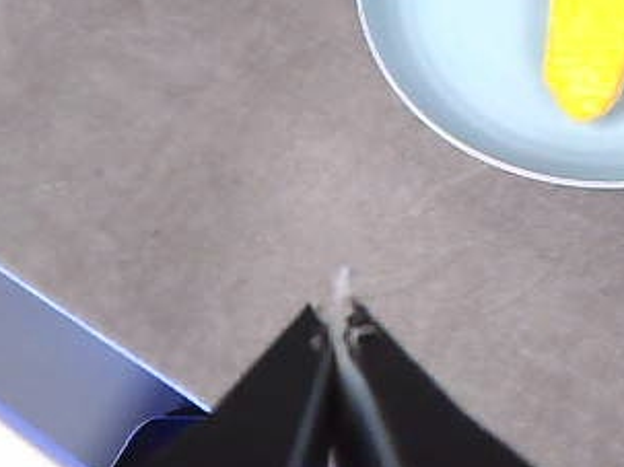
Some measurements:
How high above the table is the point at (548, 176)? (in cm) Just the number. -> 1.8
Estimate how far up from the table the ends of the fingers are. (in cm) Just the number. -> 22.3
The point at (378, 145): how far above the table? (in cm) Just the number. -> 0.0
